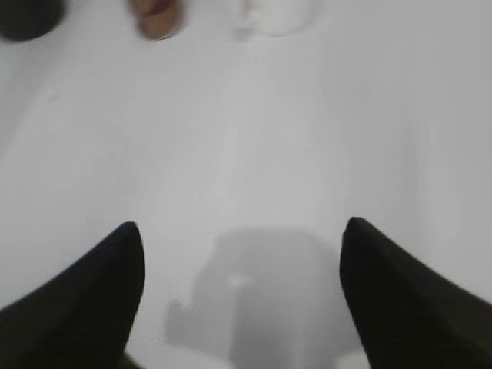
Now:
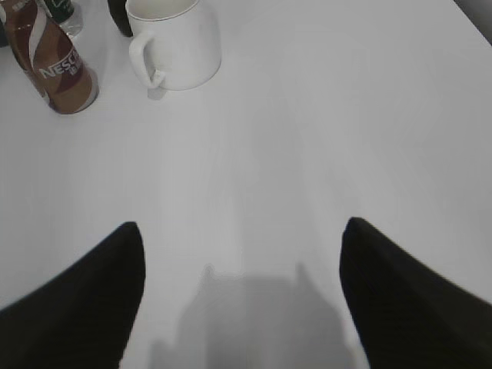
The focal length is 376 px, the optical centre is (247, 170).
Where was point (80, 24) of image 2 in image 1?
out of view
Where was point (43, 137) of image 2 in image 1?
[124, 58]
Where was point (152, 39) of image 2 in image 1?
out of view
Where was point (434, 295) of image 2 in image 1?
on the gripper
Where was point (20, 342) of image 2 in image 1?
on the gripper
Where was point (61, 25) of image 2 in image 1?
out of view
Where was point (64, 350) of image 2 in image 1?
on the gripper
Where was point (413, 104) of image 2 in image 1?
out of view
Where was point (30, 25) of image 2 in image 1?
out of view
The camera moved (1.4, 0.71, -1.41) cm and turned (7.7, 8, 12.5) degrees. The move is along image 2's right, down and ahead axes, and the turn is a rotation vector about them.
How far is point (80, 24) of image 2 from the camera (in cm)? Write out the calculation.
In image 1: out of view, so can't triangulate
Estimated depth ≈ 49.1 cm
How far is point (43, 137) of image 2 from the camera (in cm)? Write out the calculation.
In image 1: (124, 58)
Lens distortion: small
With the camera's turn undone = (124, 58) rotated by (-7.7, -8, -12.5) degrees = (50, 142)
Shift in x = 50 - 43 = 7 px, too small to triangulate
Estimated depth ≈ 39.6 cm
